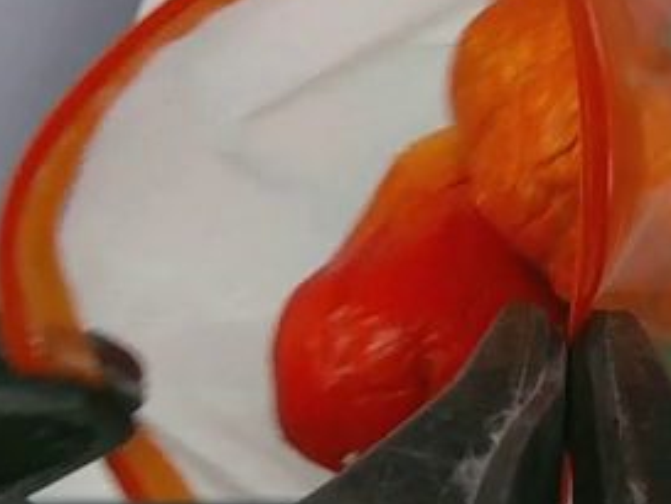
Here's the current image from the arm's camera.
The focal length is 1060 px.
Question: How far from the camera would you say the point at (x=487, y=261) is? Give it in m. No need to be exact.
Answer: About 0.18 m

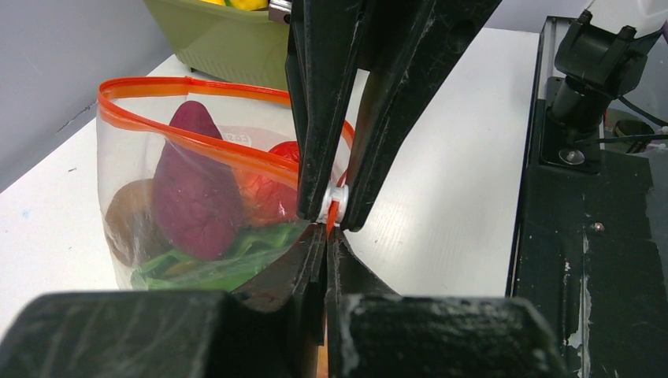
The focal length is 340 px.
Question: How far from the camera would you say the point at (x=364, y=118) is? Give it in m. No need to be exact.
Answer: About 0.13 m

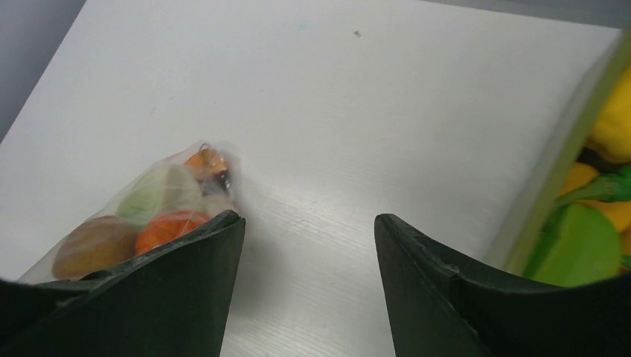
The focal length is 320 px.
Question: How far from the camera would you say the point at (x=239, y=122) is? Give it in m. No need to be exact.
Answer: About 0.45 m

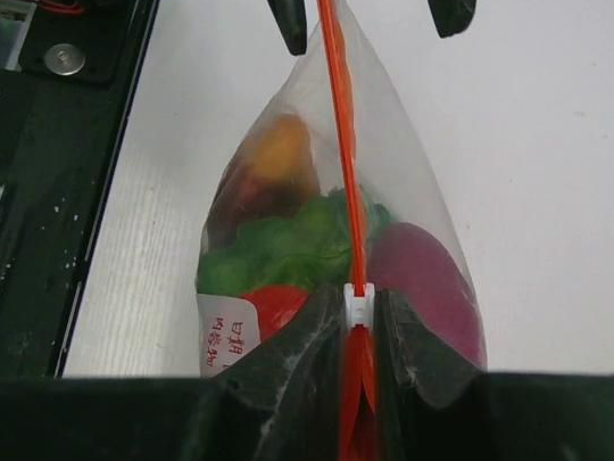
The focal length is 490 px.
Question: How far from the camera would you say the point at (x=240, y=44) is? Give it in m. No need to be exact.
Answer: About 0.46 m

